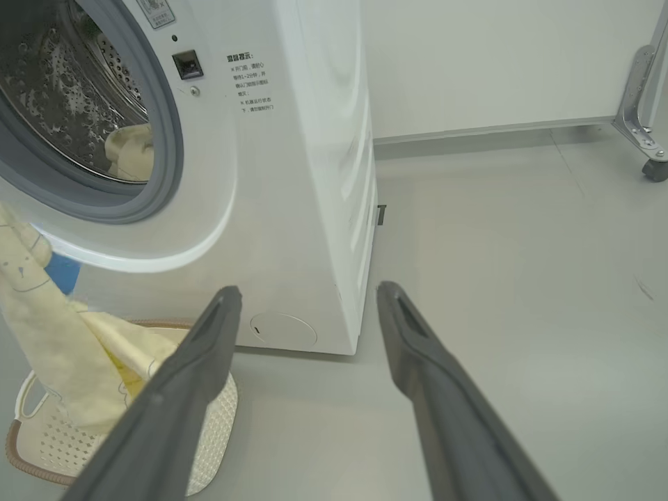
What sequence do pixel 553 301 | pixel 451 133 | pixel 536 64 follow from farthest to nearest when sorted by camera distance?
pixel 451 133, pixel 536 64, pixel 553 301

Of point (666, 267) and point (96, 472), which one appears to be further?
point (666, 267)

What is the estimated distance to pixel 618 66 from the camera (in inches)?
30.92

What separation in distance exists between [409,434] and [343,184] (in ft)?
1.169

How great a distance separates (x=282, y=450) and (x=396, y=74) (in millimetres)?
830

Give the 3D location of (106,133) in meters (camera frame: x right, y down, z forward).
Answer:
(-0.386, -0.200, 0.552)

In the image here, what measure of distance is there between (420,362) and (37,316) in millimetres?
369

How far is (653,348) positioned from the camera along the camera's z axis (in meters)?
0.518

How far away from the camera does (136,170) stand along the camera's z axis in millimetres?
516

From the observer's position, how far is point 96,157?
523 millimetres

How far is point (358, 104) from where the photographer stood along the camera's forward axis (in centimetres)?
55.8

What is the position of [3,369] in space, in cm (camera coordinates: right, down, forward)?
(-71.7, 25.9, 67.6)

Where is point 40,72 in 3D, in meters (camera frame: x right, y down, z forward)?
(-0.450, -0.275, 0.480)

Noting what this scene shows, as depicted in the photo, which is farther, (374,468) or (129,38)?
(374,468)

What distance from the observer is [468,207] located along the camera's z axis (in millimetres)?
806

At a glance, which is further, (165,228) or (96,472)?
(165,228)

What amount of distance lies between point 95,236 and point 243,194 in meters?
0.293

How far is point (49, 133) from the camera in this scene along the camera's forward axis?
47.6 cm

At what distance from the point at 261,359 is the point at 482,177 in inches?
26.62

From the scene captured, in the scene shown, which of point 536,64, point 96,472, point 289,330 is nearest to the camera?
point 96,472

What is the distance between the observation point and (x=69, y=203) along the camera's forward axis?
0.446 metres

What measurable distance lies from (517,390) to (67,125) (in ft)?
2.594

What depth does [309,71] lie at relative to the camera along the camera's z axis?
0.985 feet
